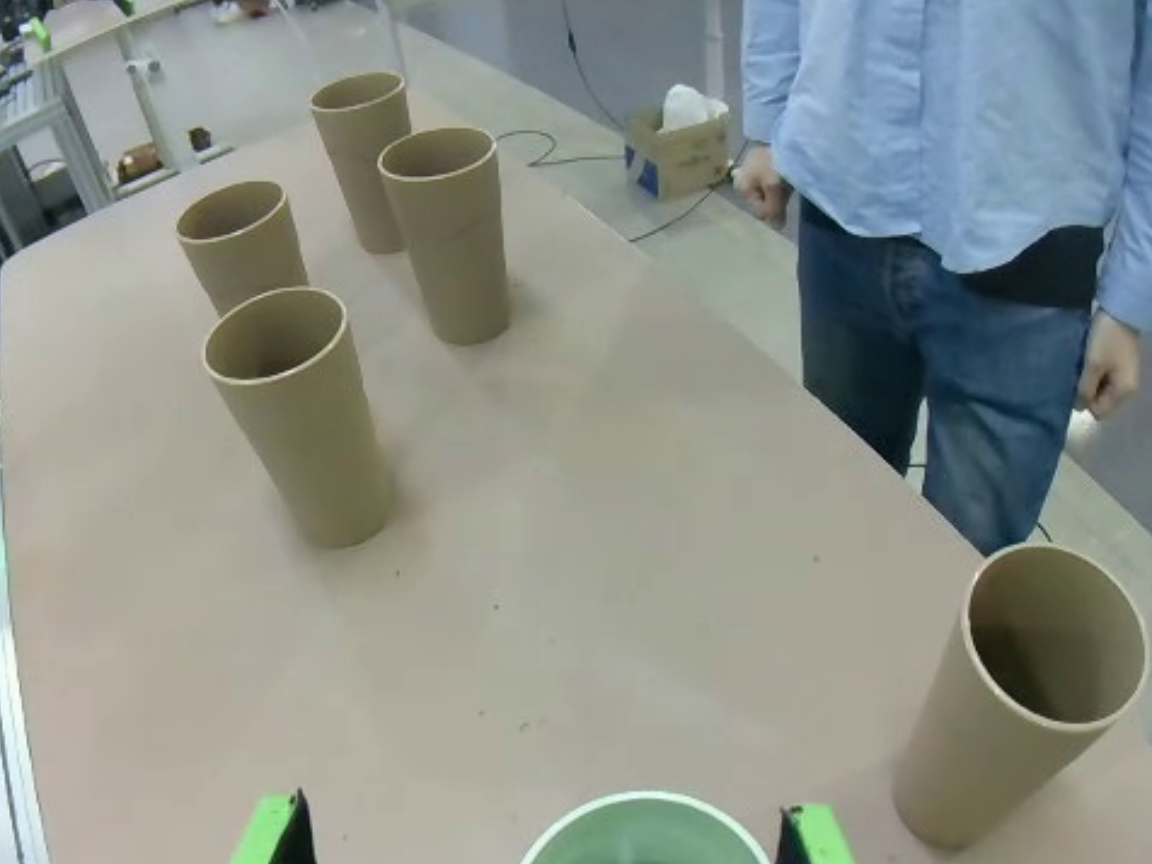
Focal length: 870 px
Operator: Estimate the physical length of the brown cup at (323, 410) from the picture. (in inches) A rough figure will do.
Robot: 7 in
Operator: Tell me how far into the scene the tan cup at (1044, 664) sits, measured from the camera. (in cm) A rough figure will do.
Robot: 34 cm
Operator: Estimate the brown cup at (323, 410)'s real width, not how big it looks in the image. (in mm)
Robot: 73 mm
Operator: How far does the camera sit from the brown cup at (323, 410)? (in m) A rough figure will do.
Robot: 0.48 m
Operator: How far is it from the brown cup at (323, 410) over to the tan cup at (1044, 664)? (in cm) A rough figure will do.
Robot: 40 cm
